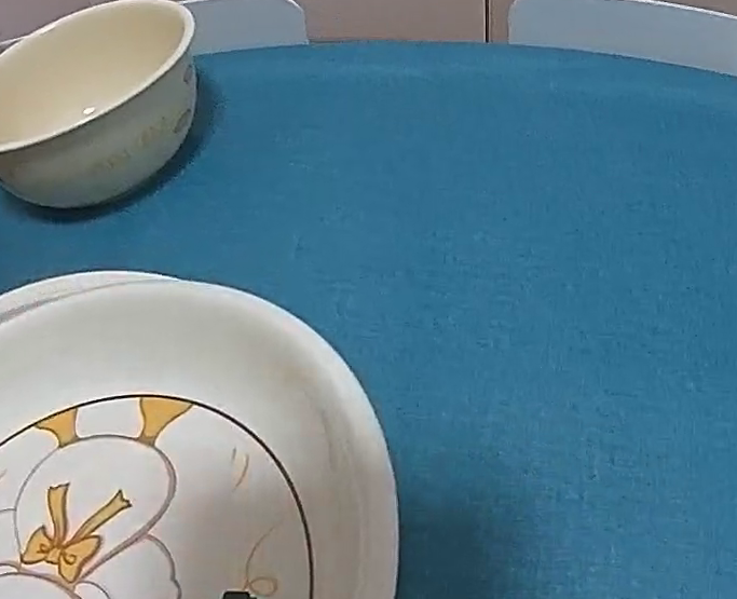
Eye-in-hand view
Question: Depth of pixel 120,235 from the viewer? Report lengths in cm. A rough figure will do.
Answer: about 27cm

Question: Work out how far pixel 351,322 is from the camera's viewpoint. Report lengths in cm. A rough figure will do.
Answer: about 23cm

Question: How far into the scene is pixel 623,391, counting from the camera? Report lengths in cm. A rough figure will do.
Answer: about 21cm

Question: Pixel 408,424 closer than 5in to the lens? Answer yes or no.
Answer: no

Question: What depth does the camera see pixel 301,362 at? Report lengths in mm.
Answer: about 131mm

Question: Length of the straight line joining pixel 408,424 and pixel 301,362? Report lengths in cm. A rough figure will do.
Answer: about 9cm

